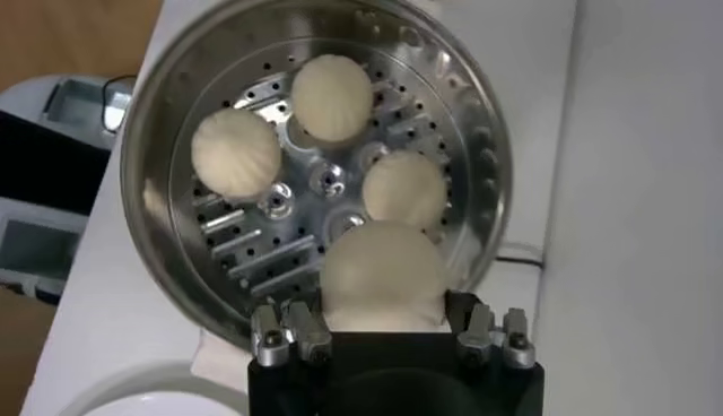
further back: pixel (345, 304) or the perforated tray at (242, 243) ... the perforated tray at (242, 243)
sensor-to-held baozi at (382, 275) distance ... 22.0 centimeters
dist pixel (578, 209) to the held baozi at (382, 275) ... 38.2 centimeters
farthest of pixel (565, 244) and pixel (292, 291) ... pixel (565, 244)
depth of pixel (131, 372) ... 44.0 centimeters
